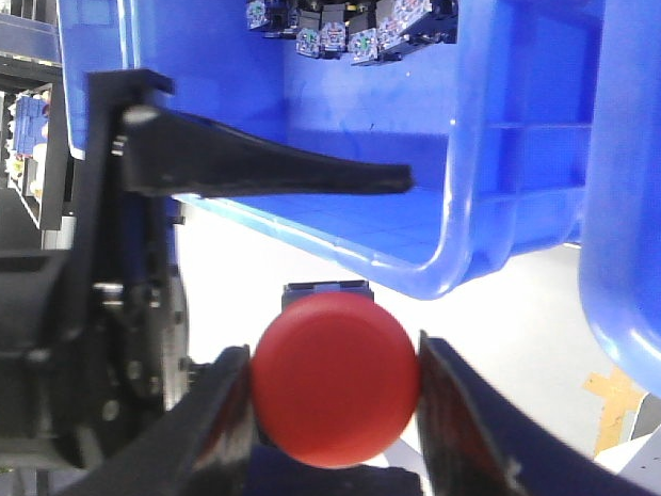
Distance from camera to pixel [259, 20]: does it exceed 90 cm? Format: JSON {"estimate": false}
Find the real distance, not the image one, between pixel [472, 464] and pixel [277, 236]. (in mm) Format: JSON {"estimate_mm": 240}
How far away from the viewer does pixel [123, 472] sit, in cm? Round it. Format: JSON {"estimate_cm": 7}
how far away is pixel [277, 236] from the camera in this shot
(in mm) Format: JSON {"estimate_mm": 309}
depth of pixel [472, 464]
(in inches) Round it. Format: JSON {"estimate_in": 3}
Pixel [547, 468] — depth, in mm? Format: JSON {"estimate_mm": 68}
